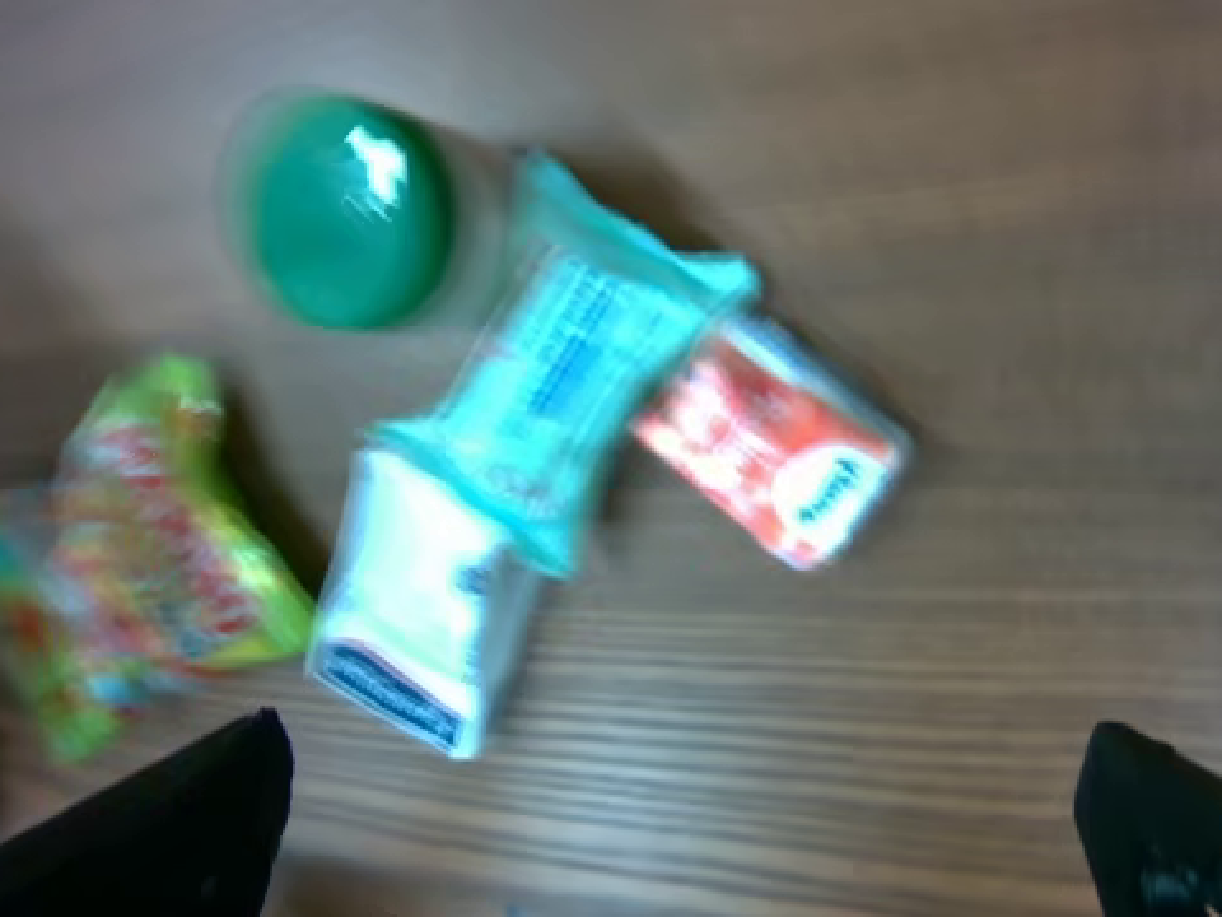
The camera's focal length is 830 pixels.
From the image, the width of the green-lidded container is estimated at 7.7 centimeters.
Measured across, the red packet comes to 7.2 centimeters.
